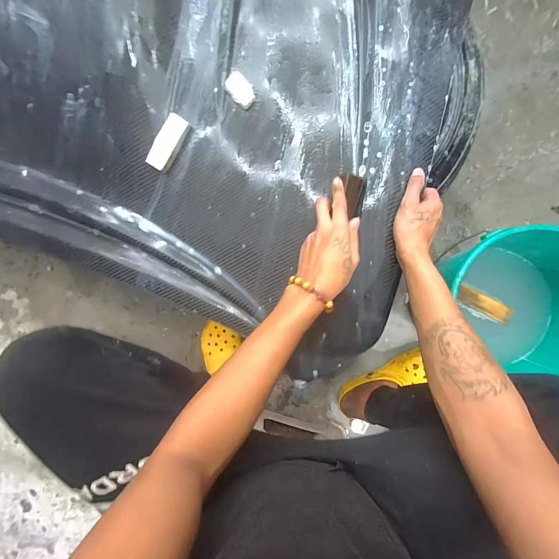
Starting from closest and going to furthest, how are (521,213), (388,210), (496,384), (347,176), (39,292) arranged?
(496,384) < (347,176) < (388,210) < (521,213) < (39,292)

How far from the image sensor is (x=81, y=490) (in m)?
0.330

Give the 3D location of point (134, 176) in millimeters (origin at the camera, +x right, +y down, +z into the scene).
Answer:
(-249, -177, 483)

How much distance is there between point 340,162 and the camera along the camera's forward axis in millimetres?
434

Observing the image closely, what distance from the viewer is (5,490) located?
2.530 ft

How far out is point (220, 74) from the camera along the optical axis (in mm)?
439

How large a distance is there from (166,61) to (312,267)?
40.3cm

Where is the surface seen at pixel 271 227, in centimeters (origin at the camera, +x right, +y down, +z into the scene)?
(-1.2, -8.4, 45.8)

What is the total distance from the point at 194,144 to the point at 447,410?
0.513 m

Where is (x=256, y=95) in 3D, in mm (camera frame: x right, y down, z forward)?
(-37, -286, 439)

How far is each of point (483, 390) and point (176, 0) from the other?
2.219 feet

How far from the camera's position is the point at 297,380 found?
484mm

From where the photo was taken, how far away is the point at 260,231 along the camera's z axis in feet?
1.517

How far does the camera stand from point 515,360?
22.78 inches

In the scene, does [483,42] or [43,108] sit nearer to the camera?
[43,108]

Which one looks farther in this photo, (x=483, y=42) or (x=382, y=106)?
(x=483, y=42)

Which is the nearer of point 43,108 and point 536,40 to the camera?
point 43,108

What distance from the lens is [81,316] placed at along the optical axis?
75.4cm

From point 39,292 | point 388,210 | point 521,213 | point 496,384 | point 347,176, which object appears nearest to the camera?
point 496,384

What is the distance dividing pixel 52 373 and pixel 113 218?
27.5 cm

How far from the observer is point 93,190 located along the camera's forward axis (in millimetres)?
492

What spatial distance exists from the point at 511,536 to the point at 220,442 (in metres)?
0.258

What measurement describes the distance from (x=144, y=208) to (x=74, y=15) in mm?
298
